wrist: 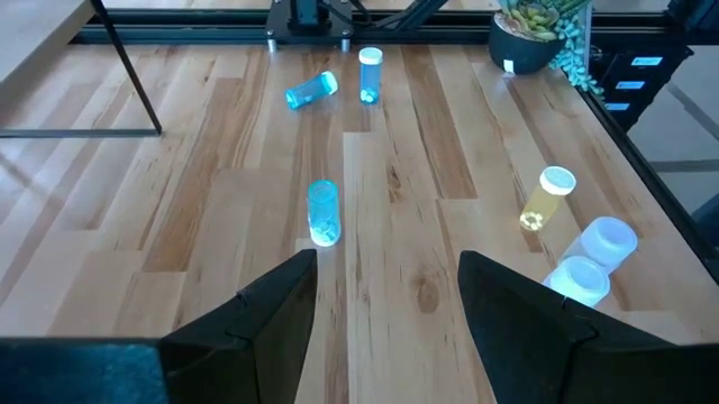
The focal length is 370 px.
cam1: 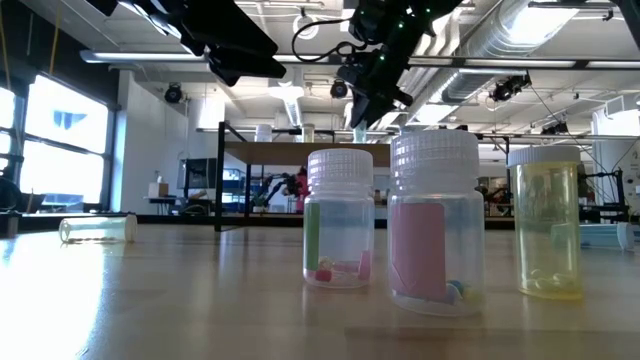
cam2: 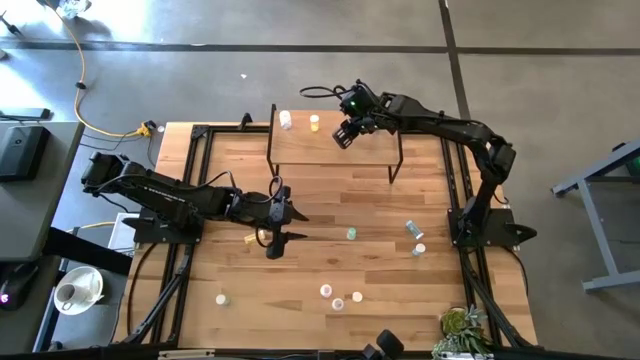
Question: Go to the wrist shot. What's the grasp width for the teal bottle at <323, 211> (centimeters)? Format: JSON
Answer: {"result_cm": 2.5}

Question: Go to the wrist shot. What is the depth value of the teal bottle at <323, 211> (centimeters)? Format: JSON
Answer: {"result_cm": 28.5}

